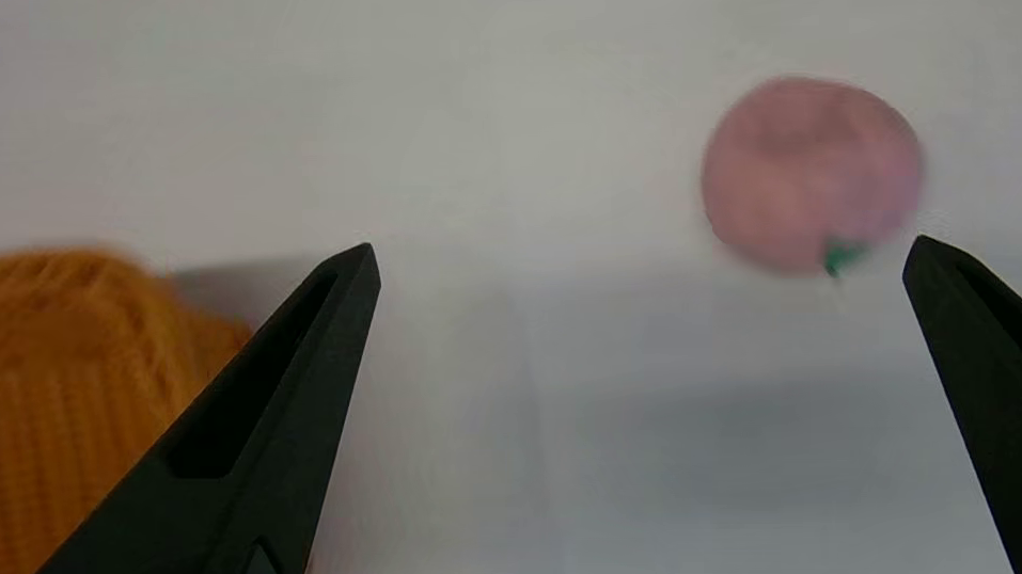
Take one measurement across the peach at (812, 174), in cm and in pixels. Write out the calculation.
Actual size ≈ 6.4 cm
Edge pixels: (780, 273), (843, 83)
Apparent size = √((843 - 780)² + (273 - 83)²) = 200 px
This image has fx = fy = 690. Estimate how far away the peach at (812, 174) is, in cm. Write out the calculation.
Depth = focal length × actual size / apparent size = 690 × 6.4 / 200 = 22.1 cm
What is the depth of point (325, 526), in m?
0.298
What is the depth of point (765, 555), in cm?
26.6
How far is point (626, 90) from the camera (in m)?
0.260
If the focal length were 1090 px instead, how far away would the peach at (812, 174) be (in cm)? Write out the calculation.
Depth = focal length × actual size / apparent size = 1090 × 6.4 / 200 = 34.9 cm
